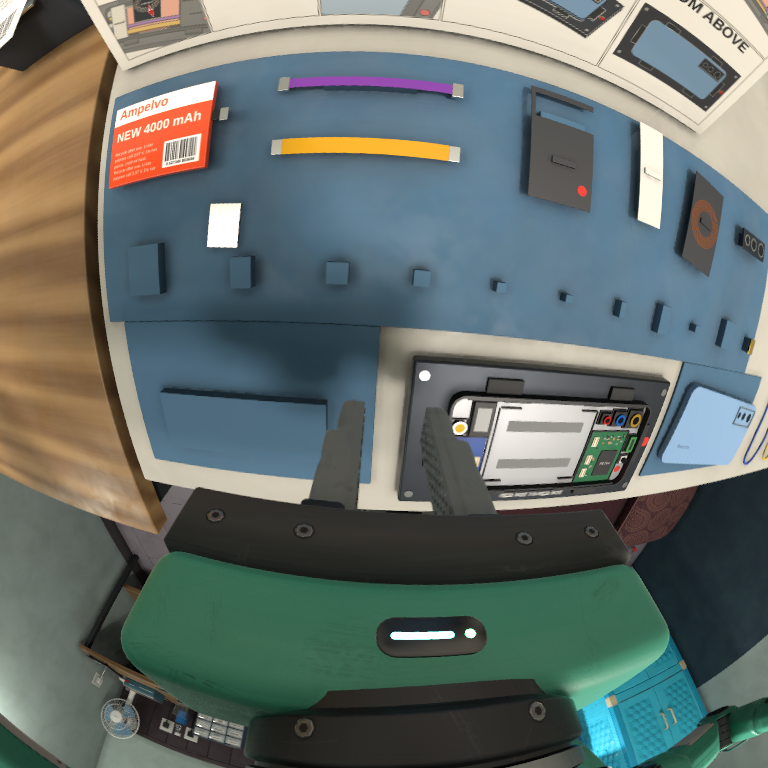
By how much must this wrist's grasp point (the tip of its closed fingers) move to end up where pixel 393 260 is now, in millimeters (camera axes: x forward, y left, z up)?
(12, -1, 86)

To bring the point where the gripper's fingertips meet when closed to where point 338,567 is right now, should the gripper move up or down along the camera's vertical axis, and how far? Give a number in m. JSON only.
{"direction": "down", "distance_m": 0.017}

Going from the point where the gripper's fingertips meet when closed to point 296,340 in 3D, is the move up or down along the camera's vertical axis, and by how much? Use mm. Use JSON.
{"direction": "up", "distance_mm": 44}

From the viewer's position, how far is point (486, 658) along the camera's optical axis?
0.04 metres

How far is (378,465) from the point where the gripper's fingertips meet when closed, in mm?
80

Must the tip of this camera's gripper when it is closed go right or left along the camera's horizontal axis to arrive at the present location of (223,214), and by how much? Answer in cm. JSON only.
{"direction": "left", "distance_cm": 9.5}

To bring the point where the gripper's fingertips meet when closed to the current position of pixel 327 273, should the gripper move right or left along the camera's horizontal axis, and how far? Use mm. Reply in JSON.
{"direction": "left", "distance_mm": 34}

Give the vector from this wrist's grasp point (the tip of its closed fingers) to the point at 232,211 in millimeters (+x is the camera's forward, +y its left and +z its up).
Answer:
(-5, 89, 115)

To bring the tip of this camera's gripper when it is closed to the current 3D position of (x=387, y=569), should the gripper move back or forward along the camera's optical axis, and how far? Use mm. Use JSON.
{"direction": "back", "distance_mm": 104}

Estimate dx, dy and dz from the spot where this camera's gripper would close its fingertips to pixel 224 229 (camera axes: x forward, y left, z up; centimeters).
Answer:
(-0.1, 9.5, 10.6)

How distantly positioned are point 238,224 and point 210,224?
0.02m

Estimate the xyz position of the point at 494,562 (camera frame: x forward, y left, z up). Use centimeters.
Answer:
(6.2, -2.4, -3.8)

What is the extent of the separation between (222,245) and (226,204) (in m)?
0.02

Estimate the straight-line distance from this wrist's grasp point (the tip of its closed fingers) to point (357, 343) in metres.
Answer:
0.06

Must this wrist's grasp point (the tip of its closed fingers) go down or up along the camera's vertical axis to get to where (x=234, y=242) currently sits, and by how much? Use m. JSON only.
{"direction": "up", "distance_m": 0.098}

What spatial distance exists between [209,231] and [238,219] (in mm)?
20

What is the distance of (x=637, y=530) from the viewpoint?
1262mm

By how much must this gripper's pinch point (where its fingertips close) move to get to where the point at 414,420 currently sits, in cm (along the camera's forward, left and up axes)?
(4.2, -1.4, -0.4)

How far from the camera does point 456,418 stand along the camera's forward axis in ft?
0.66

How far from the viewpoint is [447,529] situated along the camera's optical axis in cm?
7.1
